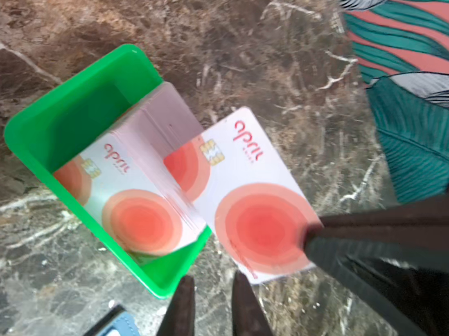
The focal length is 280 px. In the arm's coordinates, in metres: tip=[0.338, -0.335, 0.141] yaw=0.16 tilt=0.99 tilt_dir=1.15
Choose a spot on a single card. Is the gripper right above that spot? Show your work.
Single card: at (251, 200)
Going straight down, the gripper lands at: (119, 265)
Offset right in the image: about 0.025 m
Offset up in the image: about 0.029 m
Image right, in the arm's axes = (cos(yaw), sin(yaw)) = (cos(0.16), sin(0.16)) = (0.987, 0.159)
Image up, in the arm's axes = (-sin(yaw), cos(yaw)) = (-0.159, 0.987)
Move = offset right * image right + offset up * image up = 0.025 * (0.987, 0.159) + 0.029 * (-0.159, 0.987) = (0.020, 0.033) m
Goal = tip + move = (0.338, -0.335) + (0.020, 0.033) = (0.358, -0.302) m
Distance to move = sqrt(0.020^2 + 0.033^2) = 0.039 m
Lined up (within 0.02 m)? 0.039 >= 0.02, so no
